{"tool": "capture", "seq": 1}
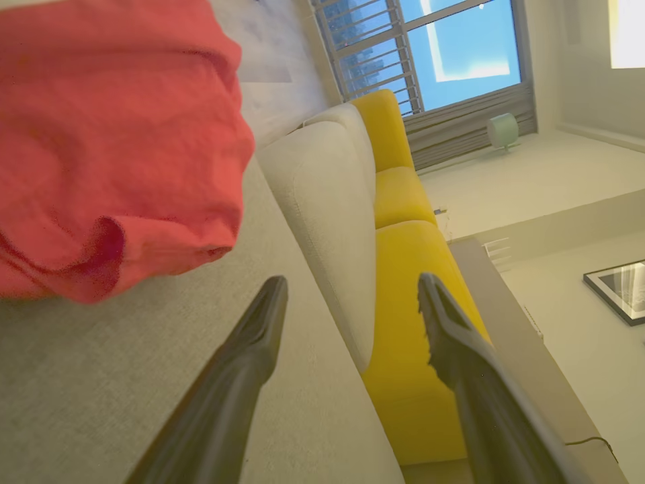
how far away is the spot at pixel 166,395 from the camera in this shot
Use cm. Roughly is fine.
20 centimeters
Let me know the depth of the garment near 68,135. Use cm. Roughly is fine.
14 centimeters
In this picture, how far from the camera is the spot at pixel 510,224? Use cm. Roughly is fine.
194 centimeters
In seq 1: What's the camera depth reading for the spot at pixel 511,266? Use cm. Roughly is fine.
202 centimeters
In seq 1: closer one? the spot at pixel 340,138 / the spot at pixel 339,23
the spot at pixel 340,138
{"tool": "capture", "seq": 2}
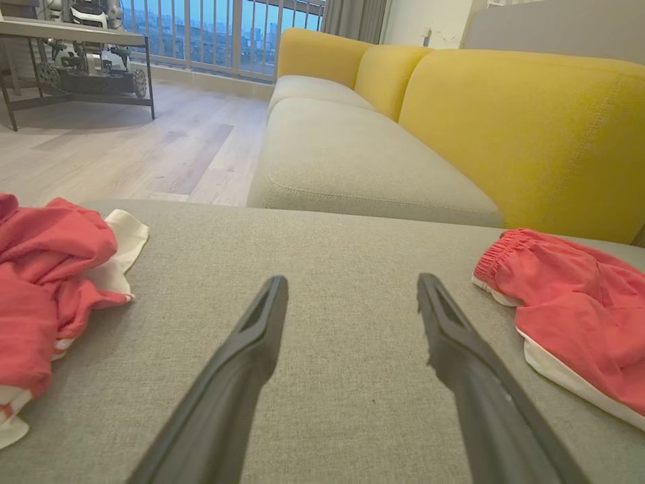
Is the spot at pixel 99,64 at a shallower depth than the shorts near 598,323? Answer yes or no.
no
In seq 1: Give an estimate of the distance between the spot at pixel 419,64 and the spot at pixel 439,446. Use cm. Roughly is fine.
381 centimeters
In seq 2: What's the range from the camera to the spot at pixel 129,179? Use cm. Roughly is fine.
135 centimeters
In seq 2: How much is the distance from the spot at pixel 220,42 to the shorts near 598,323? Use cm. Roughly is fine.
417 centimeters
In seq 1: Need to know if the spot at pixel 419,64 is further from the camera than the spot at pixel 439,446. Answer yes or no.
yes
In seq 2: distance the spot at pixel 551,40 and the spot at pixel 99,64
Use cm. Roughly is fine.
286 centimeters
